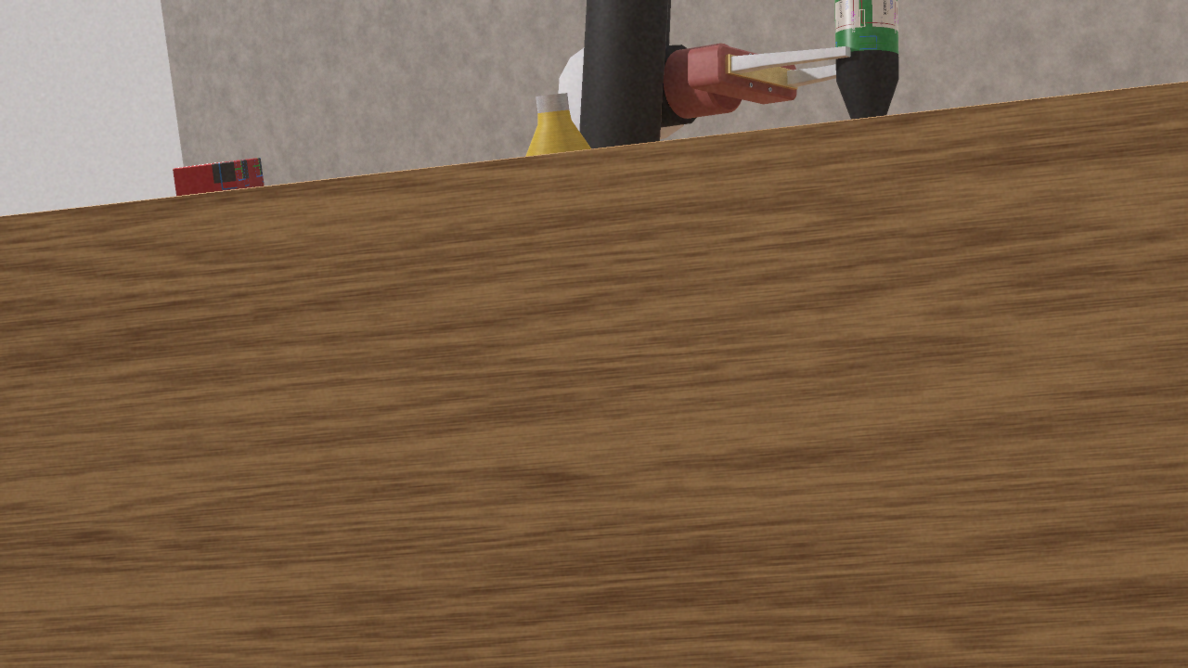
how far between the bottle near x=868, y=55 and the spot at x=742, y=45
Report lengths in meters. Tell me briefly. The distance is about 3.5 m.
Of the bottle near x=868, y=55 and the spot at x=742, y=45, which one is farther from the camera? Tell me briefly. The spot at x=742, y=45 is further.
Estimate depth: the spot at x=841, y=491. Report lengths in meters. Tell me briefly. 1.3 m from the camera.
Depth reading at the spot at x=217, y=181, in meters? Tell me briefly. Estimated at 1.9 m.
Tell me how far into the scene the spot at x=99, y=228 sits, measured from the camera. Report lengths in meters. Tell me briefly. Maybe 1.4 m.
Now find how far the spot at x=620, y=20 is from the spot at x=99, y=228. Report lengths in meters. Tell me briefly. Estimated: 0.8 m.
